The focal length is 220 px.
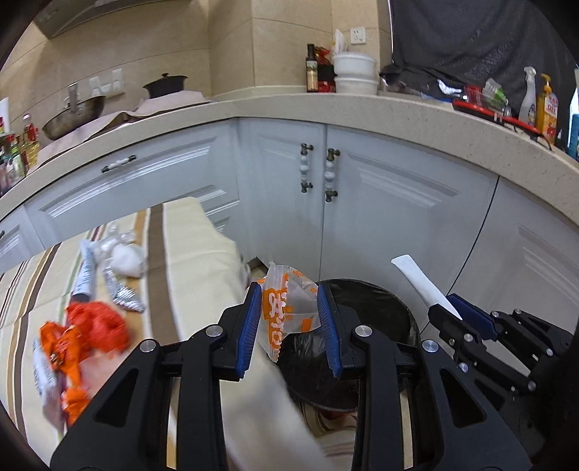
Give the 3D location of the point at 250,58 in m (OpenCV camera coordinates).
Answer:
(-0.154, -0.676, 0.656)

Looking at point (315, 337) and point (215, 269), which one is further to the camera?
point (315, 337)

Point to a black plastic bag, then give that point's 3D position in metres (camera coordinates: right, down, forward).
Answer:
(391,312), at (0.200, 0.154, 0.393)

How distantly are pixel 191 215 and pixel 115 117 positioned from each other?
1.605 ft

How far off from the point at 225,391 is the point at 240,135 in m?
0.750

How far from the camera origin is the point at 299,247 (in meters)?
0.697

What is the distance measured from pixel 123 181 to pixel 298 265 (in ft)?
2.079

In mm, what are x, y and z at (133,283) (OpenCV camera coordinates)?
(-192, 59, 218)

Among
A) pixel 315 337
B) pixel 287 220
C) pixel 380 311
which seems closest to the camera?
pixel 380 311

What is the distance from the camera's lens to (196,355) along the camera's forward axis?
6.4cm

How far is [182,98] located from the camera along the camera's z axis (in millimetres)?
644

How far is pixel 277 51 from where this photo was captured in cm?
67.6

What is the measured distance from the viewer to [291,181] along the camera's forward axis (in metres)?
0.590

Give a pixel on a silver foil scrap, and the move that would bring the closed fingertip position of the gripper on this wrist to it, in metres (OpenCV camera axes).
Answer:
(123, 294), offset (-0.184, 0.031, 0.059)

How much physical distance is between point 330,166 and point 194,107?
462mm

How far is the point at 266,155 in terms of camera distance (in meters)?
0.636

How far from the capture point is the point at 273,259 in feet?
2.966

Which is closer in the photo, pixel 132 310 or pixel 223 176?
pixel 132 310

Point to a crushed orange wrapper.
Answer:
(72, 356)

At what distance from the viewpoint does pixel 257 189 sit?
2.510 feet
